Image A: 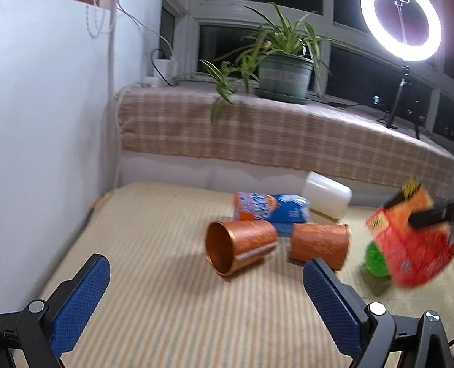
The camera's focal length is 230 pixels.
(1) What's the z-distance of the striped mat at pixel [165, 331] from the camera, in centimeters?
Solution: In this image, the depth of the striped mat at pixel [165, 331] is roughly 20.8 cm.
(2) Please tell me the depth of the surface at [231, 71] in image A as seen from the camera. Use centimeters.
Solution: The estimated depth of the surface at [231, 71] in image A from the camera is 39.4 cm.
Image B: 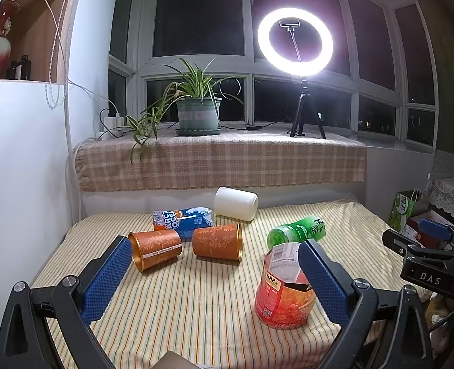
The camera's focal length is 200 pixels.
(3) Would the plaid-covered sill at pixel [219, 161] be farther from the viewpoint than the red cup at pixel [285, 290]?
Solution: yes
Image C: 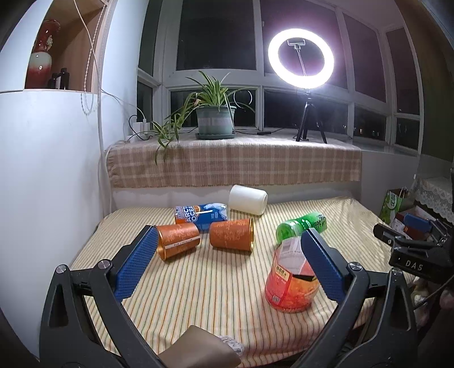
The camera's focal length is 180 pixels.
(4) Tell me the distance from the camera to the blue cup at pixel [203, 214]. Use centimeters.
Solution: The depth of the blue cup at pixel [203, 214] is 38.6 cm.
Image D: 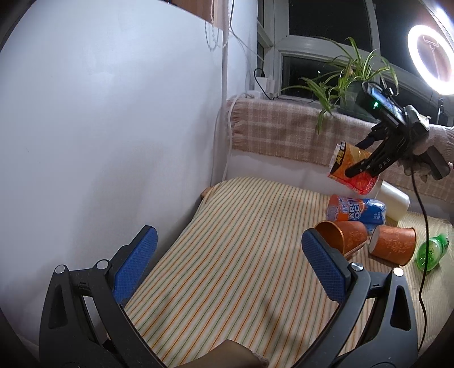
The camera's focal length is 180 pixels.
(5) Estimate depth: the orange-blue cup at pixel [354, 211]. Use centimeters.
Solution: In this image, the depth of the orange-blue cup at pixel [354, 211] is roughly 24.5 cm.
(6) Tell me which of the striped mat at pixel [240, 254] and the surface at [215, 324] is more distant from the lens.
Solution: Between the striped mat at pixel [240, 254] and the surface at [215, 324], the object deeper in the scene is the striped mat at pixel [240, 254].
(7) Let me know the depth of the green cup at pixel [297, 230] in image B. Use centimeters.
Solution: The distance between the lens and the green cup at pixel [297, 230] in image B is 34.3 cm.
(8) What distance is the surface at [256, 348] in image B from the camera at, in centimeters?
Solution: The distance between the lens and the surface at [256, 348] in image B is 18.7 cm.
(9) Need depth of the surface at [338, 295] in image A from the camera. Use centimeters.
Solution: The distance from the camera to the surface at [338, 295] in image A comes out to 7.7 cm.
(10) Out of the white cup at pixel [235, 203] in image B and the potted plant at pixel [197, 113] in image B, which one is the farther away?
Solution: Of the two, the white cup at pixel [235, 203] in image B and the potted plant at pixel [197, 113] in image B, the farther is the potted plant.
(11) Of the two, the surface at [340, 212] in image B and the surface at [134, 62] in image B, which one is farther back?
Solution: Between the surface at [340, 212] in image B and the surface at [134, 62] in image B, the one lying at greater depth is the surface at [134, 62] in image B.
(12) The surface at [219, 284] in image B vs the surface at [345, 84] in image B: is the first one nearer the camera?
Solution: yes
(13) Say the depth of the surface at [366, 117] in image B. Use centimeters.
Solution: The depth at the surface at [366, 117] in image B is 133.9 cm.
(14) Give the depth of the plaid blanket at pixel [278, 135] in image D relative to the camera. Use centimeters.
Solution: The distance between the lens and the plaid blanket at pixel [278, 135] in image D is 39.9 cm.
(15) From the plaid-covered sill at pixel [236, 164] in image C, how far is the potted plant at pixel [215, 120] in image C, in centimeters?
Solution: Straight-line distance, the plaid-covered sill at pixel [236, 164] in image C to the potted plant at pixel [215, 120] in image C: 17.2 cm.
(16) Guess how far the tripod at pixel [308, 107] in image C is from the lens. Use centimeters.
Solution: The depth of the tripod at pixel [308, 107] in image C is 55.6 cm.
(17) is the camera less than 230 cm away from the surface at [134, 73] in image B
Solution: yes
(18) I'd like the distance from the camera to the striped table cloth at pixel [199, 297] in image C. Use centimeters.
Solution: The distance from the camera to the striped table cloth at pixel [199, 297] in image C is 22.8 cm.
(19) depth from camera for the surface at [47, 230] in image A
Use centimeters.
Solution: The distance from the camera to the surface at [47, 230] in image A is 28.7 cm.
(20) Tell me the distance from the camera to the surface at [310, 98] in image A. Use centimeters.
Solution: Looking through the camera, the surface at [310, 98] in image A is about 104.0 cm away.
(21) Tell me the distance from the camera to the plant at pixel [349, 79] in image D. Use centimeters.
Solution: The z-distance from the camera to the plant at pixel [349, 79] in image D is 27.5 cm.
